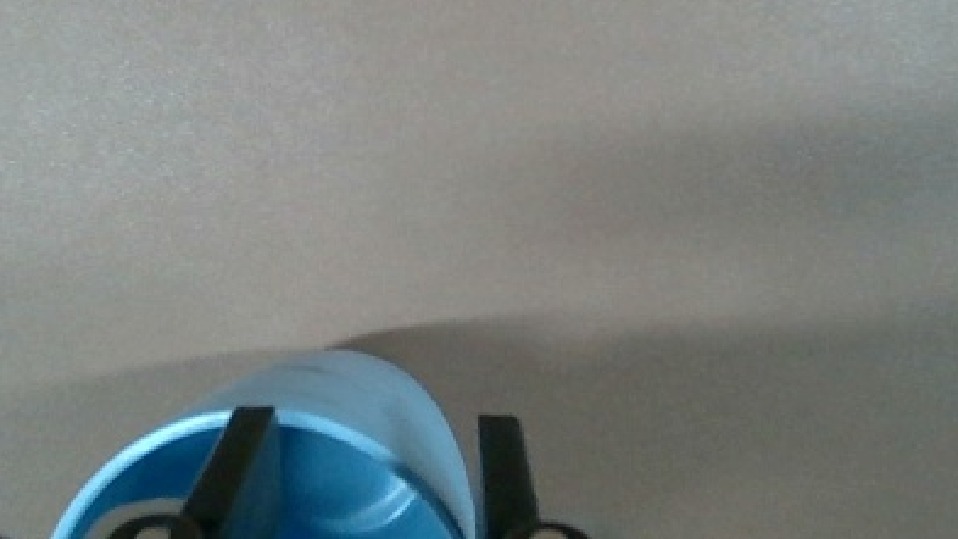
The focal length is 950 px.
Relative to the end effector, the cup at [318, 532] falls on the left.
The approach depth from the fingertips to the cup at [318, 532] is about 3.6 in.
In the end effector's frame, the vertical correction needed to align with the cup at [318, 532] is 2.0 in down.
